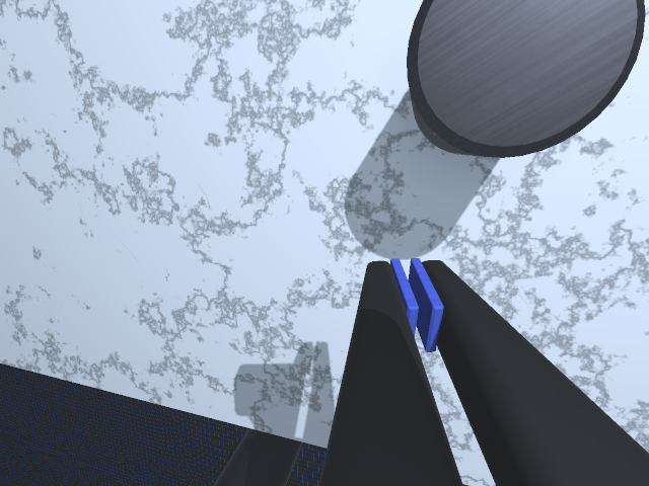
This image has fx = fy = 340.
Operator: please estimate depth for the can seen at (517,70)
Robot: 0.116 meters
Operator: What's the straight distance from point (7,84) over to the can seen at (517,70)?
Robot: 0.420 meters
Operator: For my depth test, please say which of point (260,143) and point (7,84) is the farther object.
Robot: point (7,84)
Operator: Camera-to-point (217,450) range?
Robot: 1.388 meters
